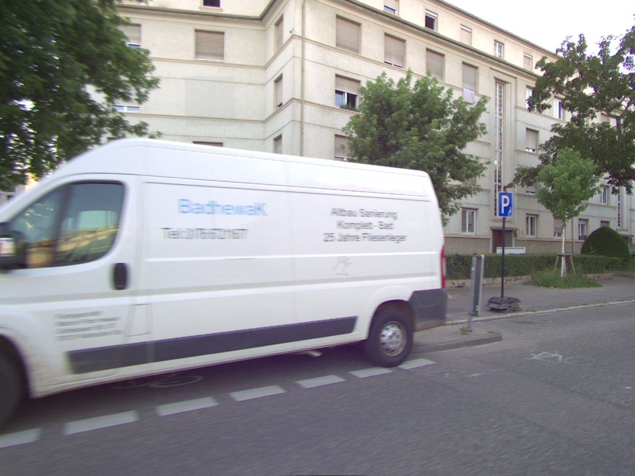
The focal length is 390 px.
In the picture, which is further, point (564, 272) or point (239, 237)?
point (564, 272)

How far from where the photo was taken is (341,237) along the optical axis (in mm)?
4477

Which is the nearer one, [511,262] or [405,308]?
[405,308]

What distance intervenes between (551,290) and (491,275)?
234cm

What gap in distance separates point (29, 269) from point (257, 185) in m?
2.04

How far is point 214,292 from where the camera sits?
3775mm

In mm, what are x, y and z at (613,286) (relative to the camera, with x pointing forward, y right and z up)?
(14909, 11576, -1830)

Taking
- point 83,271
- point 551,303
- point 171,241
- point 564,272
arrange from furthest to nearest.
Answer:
point 564,272, point 551,303, point 171,241, point 83,271

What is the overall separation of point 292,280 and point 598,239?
2637 centimetres

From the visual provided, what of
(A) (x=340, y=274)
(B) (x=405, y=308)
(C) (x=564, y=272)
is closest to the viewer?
(A) (x=340, y=274)

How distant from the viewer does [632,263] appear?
71.2 ft

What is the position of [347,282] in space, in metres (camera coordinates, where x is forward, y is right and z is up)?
(4.50, 0.35, -0.50)

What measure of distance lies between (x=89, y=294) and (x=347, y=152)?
29.8ft

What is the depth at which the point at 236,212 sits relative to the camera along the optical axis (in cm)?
393

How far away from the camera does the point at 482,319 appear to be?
8.16 m

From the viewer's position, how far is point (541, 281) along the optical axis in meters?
15.3

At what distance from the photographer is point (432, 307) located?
510 cm

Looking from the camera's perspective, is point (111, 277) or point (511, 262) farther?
point (511, 262)

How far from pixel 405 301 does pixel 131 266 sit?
3206mm

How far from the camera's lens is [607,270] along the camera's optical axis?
21.7 meters

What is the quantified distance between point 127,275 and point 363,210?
2.63 m

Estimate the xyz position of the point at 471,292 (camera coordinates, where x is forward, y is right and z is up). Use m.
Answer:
(6.57, 2.63, -0.89)

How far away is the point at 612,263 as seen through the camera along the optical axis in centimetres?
2202
